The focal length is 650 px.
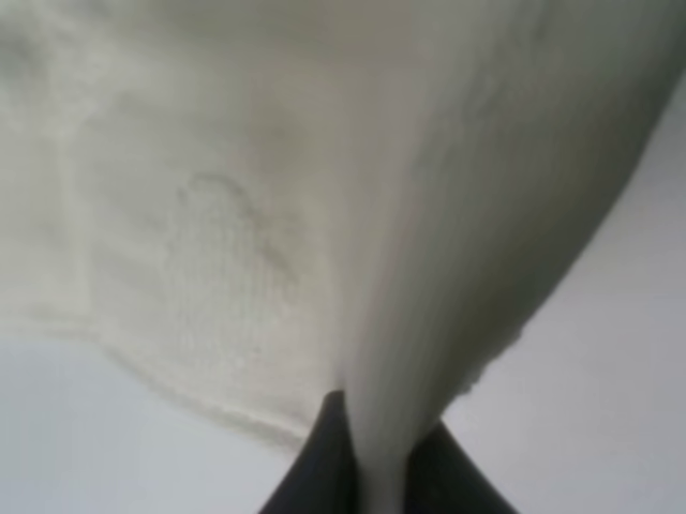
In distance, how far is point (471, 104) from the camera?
12.1 centimetres

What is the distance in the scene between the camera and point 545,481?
0.571 ft

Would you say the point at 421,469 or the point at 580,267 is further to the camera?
the point at 580,267

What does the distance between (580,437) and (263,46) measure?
121 millimetres

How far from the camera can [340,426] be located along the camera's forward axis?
104mm

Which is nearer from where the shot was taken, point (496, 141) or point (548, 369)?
point (496, 141)

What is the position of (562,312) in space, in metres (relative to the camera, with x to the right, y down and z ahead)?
(0.050, 0.012, 0.153)

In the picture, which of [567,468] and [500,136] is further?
[567,468]

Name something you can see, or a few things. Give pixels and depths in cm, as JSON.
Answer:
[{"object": "cream-white towel", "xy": [236, 235], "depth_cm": 13.8}]

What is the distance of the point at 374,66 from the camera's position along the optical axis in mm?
122

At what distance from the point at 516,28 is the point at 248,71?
5.0cm

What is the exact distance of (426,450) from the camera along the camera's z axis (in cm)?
9.6

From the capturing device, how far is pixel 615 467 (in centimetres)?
17.0

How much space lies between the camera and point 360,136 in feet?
0.418

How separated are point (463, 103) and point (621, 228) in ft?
0.157

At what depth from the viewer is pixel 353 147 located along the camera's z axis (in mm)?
129

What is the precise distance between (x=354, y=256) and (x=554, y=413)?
6.9 cm

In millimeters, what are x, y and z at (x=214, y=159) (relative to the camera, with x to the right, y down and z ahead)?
(-27, -21, 133)
